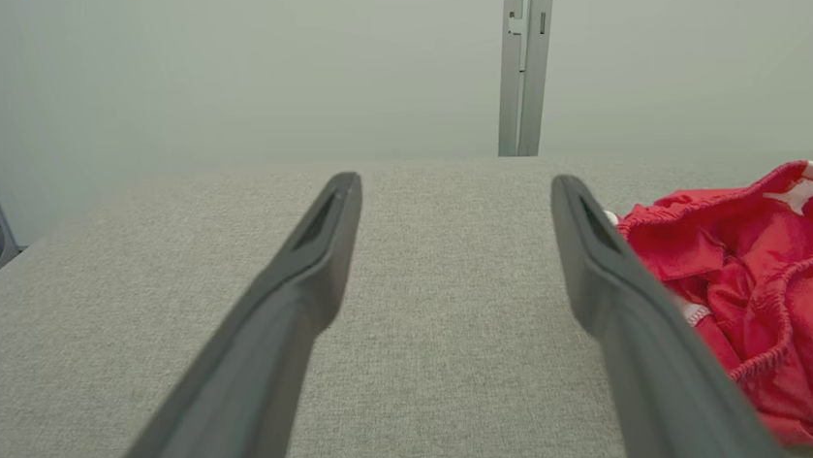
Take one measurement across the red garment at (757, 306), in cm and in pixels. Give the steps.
Actual size ≈ 13.6 cm
Endpoints: (727, 189), (793, 443)
Size in pixels = √((793 - 727)² + (443 - 189)²) = 262 px
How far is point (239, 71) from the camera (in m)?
0.817
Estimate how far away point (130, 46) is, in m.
0.791
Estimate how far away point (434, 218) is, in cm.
42.0
